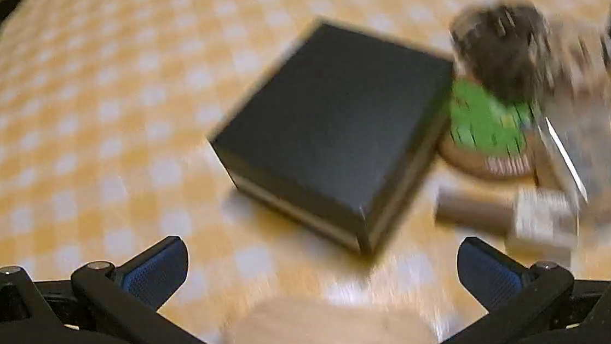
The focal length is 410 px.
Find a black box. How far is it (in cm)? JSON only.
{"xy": [337, 137], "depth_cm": 20.6}
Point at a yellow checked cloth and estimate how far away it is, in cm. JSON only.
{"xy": [84, 156], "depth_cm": 27.6}
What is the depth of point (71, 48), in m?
0.357
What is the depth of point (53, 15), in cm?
40.2
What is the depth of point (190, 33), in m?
0.350
